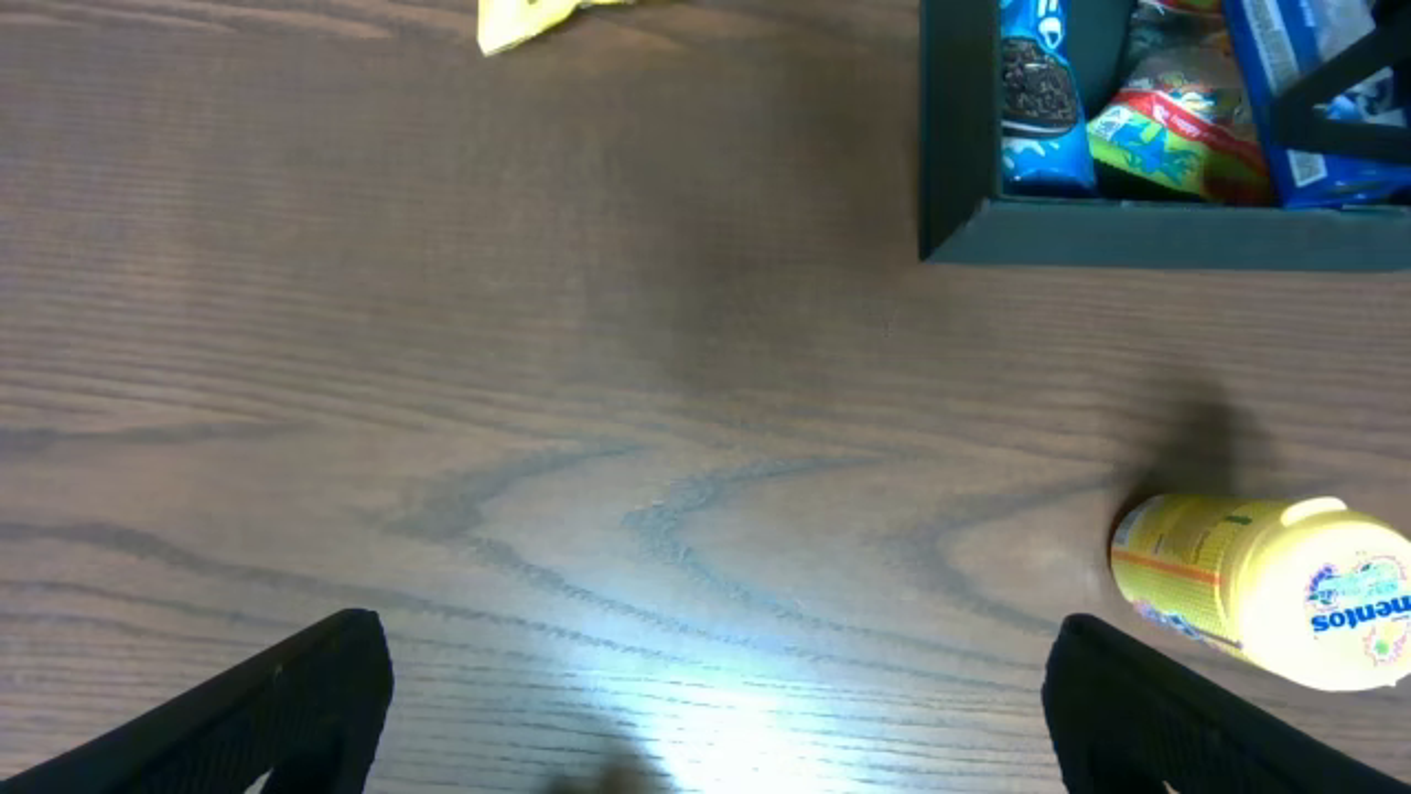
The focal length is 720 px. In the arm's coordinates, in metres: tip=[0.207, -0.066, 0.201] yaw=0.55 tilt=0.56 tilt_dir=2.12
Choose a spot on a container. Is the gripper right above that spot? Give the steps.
Container: pixel (1271, 576)
Spot straight below the gripper: (707, 527)
Offset right in the image ≈ 0.170 m
Offset up in the image ≈ -0.008 m
Image right, in the arm's axes = (cos(yaw), sin(yaw)) = (cos(0.55), sin(0.55)) = (0.853, 0.523)
Image up, in the arm's axes = (-sin(yaw), cos(yaw)) = (-0.523, 0.853)
Move = offset right · image right + offset up · image up = 0.170 · (0.853, 0.523) + (-0.008) · (-0.523, 0.853) = (0.149, 0.082) m
Target = tip + move = (0.207, -0.066) + (0.149, 0.082) = (0.356, 0.016) m
Length of the move = √(0.149² + 0.082²) = 0.170 m
Lined up (within 0.02 m)? 0.170 ≥ 0.02, so no
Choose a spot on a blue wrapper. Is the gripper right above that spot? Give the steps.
Blue wrapper: pixel (1046, 157)
Spot straight below the gripper: (707, 527)
Offset right in the image ≈ 0.123 m
Offset up in the image ≈ 0.137 m
Image right, in the arm's axes = (cos(yaw), sin(yaw)) = (cos(0.55), sin(0.55)) = (0.853, 0.523)
Image up, in the arm's axes = (-sin(yaw), cos(yaw)) = (-0.523, 0.853)
Move = offset right · image right + offset up · image up = 0.123 · (0.853, 0.523) + 0.137 · (-0.523, 0.853) = (0.033, 0.181) m
Target = tip + move = (0.207, -0.066) + (0.033, 0.181) = (0.240, 0.115) m
Length of the move = √(0.033² + 0.181²) = 0.184 m
Lined up (within 0.02 m)? 0.184 ≥ 0.02, so no
